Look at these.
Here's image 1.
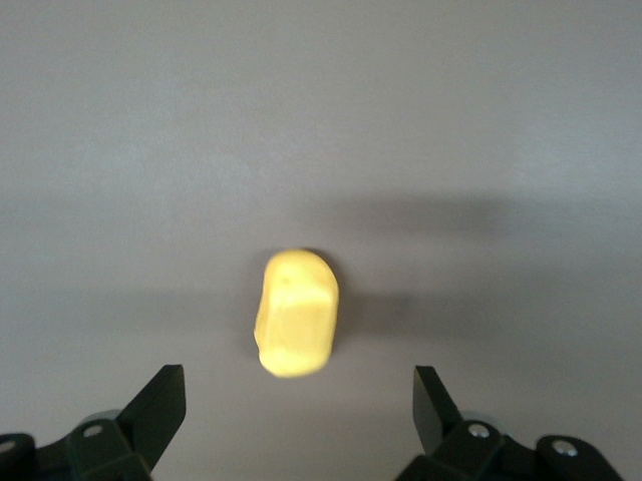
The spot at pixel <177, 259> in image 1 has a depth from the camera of 305 mm.
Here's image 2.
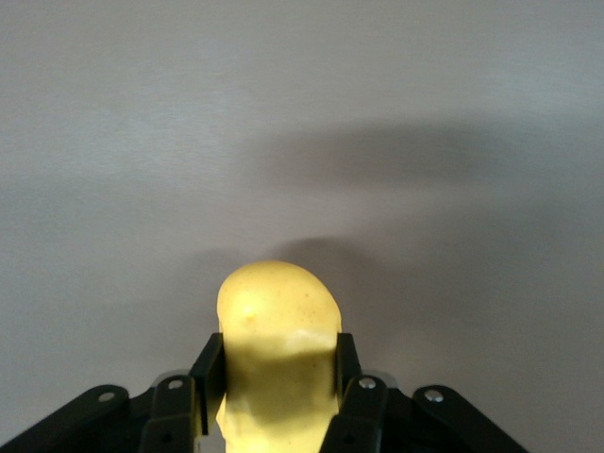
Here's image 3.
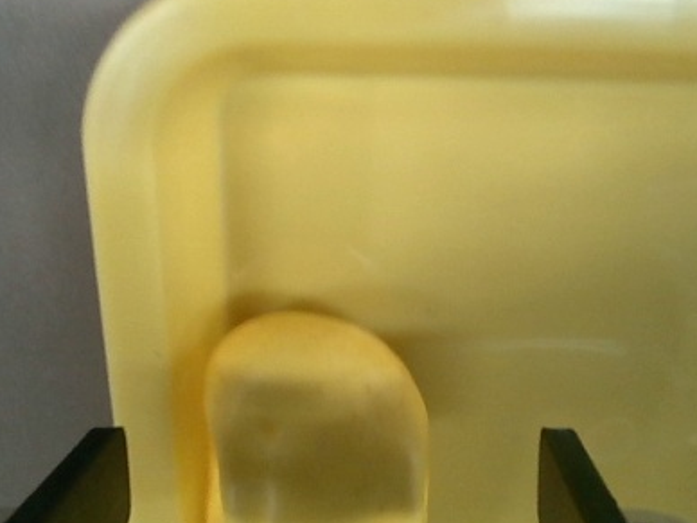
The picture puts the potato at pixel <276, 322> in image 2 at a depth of 139 mm.
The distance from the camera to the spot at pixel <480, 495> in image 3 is 217 mm.
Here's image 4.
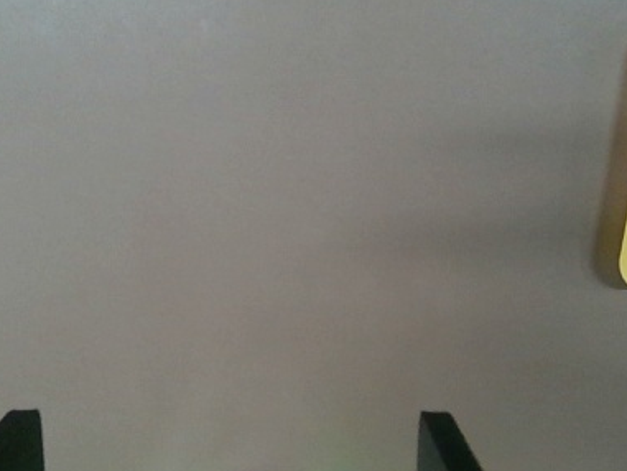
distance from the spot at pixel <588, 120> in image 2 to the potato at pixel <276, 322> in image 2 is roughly 184 mm
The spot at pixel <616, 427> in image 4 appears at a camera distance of 706 mm.
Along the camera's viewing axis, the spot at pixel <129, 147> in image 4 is 625 mm out.
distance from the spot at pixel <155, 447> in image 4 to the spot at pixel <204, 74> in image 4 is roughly 418 mm
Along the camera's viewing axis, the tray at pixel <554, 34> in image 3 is 162 mm out.
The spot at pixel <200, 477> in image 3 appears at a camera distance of 210 mm.
